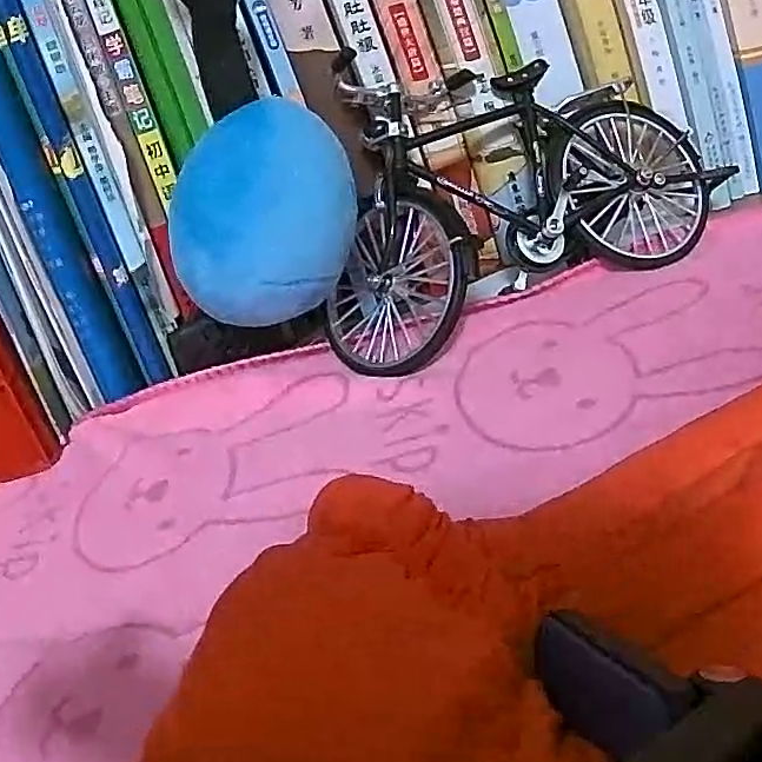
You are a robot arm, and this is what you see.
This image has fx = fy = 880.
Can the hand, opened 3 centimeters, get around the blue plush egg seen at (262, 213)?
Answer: No
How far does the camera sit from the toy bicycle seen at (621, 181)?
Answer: Somewhere near 30.5 centimeters.
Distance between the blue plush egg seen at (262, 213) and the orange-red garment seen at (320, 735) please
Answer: Best guess: 19.9 centimeters.
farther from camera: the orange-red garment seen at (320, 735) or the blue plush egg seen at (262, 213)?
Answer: The blue plush egg is farther.
